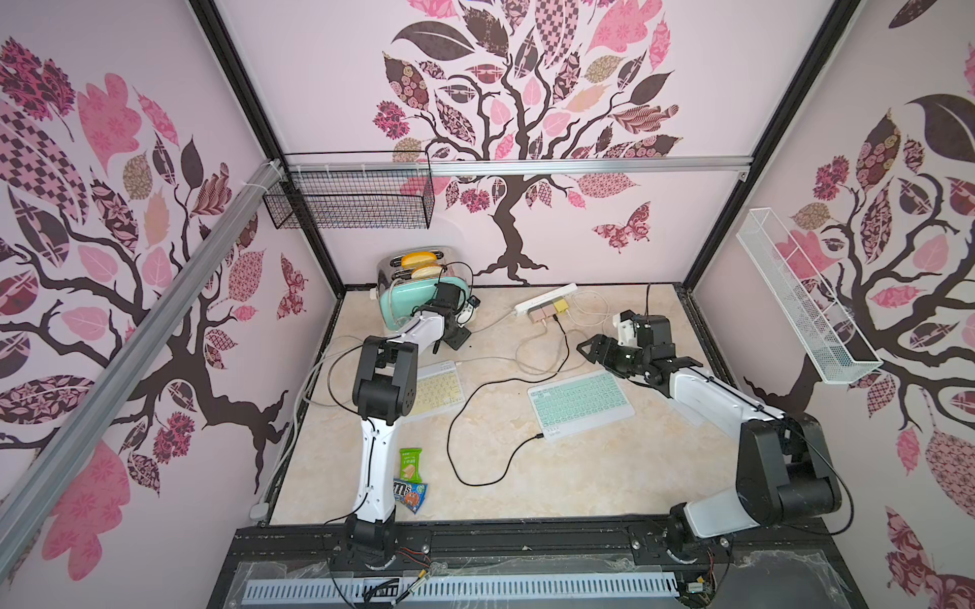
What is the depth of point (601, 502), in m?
0.814
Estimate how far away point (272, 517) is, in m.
0.801
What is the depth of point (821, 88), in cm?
77.8
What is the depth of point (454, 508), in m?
0.807
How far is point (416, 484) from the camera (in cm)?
82.2
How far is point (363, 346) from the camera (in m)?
0.628
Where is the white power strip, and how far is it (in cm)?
(521, 310), 113.0 cm
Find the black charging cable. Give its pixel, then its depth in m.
(560, 326), 1.130 m
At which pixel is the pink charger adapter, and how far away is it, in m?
(538, 315), 1.131 m
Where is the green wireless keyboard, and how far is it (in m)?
(563, 407), 0.954 m
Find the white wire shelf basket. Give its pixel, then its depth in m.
(840, 351), 0.675 m
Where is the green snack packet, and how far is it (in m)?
(411, 460), 0.860 m
